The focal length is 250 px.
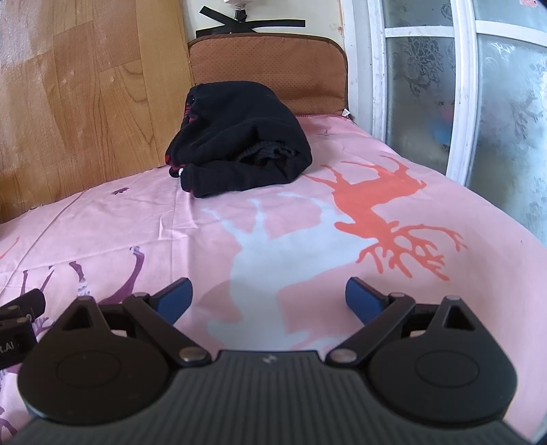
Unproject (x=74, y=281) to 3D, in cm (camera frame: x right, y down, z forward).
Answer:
(-16.8, 5.4, 17.0)

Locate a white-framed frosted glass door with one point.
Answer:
(461, 102)

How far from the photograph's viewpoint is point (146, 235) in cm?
22.3

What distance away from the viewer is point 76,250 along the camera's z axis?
8.33 inches

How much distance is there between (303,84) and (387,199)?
0.35 m

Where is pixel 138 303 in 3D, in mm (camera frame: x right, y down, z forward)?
(-46, 30, 79)

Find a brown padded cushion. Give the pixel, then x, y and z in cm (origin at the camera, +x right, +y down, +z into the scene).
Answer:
[269, 68], at (0.5, -28.9, 43.1)

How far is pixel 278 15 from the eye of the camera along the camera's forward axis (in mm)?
395

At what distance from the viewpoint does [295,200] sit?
252 millimetres

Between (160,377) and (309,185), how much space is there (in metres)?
0.26

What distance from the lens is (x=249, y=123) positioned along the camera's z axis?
281 millimetres

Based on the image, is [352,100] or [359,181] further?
[352,100]

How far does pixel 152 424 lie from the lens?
32 mm

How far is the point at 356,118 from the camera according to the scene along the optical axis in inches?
20.99

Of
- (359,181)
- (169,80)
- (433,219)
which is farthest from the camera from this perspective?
(169,80)

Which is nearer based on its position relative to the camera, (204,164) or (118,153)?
(204,164)

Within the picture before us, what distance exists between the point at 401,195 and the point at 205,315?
0.730 feet

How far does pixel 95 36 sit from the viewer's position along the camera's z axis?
290 millimetres

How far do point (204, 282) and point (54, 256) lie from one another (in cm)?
19.5
